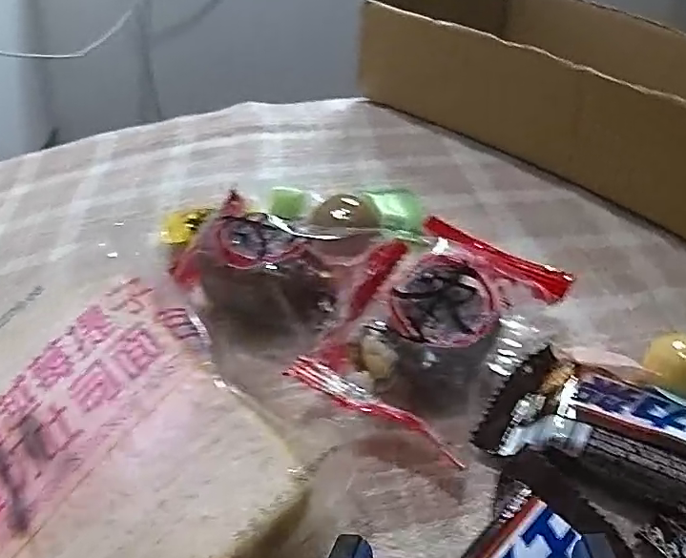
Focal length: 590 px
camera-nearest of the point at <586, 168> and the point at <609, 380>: point at <609, 380>
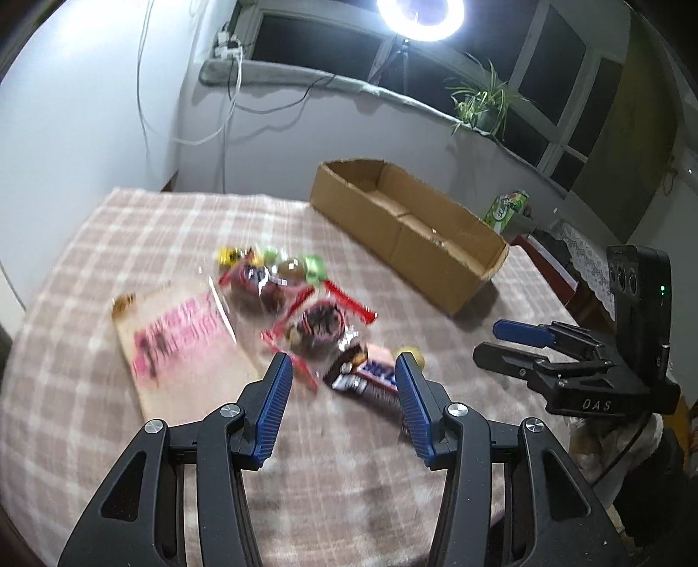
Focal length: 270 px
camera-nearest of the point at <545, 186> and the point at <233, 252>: point at <233, 252>
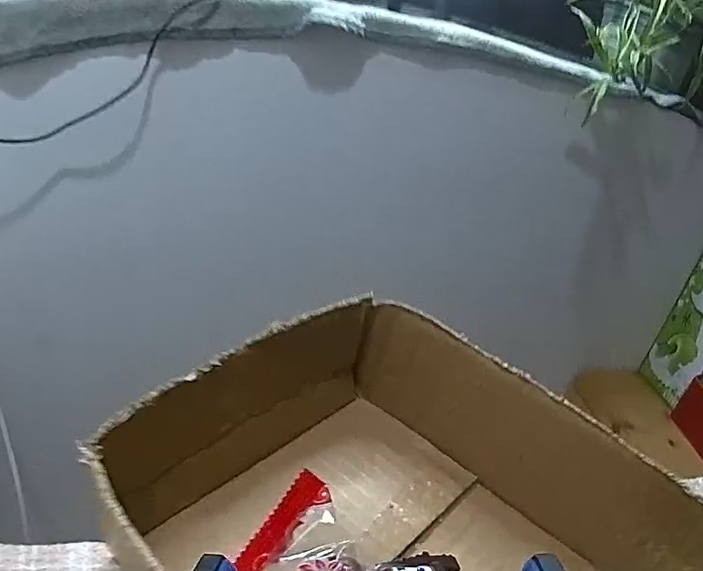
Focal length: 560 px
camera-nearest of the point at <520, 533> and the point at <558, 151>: point at <520, 533>
